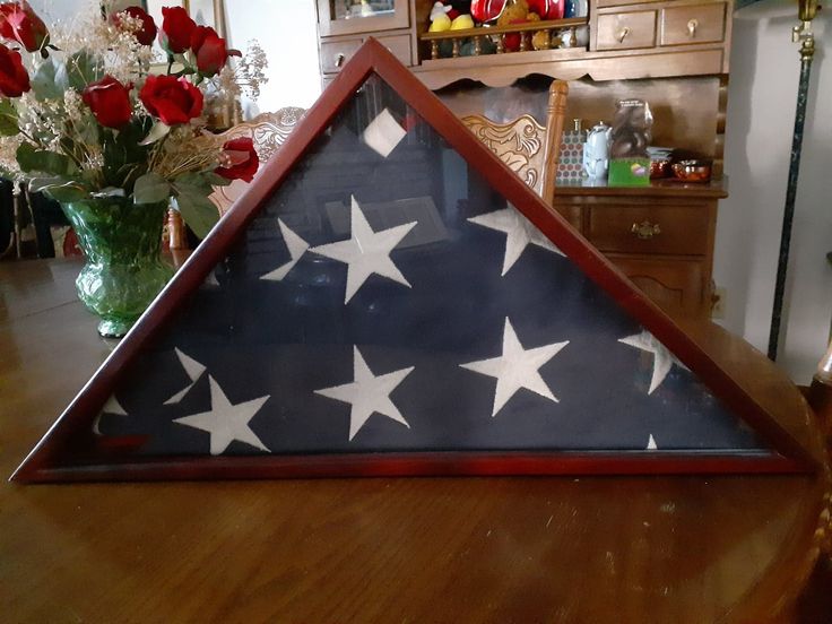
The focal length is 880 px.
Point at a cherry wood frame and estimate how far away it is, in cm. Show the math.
Position in the image: (413, 462)
Endpoints: (130, 332), (803, 423)
Span in the image = √((803 - 130)² + (423 - 332)²) = 679 px
True span ≈ 57.8 cm
Depth = focal length · true span / span in the image = 880 · 57.8 / 679 = 74.9 cm
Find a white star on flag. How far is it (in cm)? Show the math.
Position in the image: (517, 367)
Endpoints: (462, 367), (568, 344)
Span in the image = √((568 - 462)² + (367 - 344)²) = 108 px
True span ≈ 9.3 cm
Depth = focal length · true span / span in the image = 880 · 9.3 / 108 = 75.8 cm
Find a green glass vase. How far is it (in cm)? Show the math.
Position in the image: (119, 258)
Endpoints: (115, 197), (123, 335)
Span in the image = √((123 - 115)² + (335 - 197)²) = 138 px
True span ≈ 17.6 cm
Depth = focal length · true span / span in the image = 880 · 17.6 / 138 = 112.2 cm
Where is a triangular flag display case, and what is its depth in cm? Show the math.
Position in the image: (405, 328)
Endpoints: (145, 317), (789, 430)
Span in the image = √((789 - 145)² + (430 - 317)²) = 654 px
True span ≈ 56.6 cm
Depth = focal length · true span / span in the image = 880 · 56.6 / 654 = 76.2 cm
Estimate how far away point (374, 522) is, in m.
0.713
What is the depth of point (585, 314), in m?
0.749
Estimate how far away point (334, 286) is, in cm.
77.3
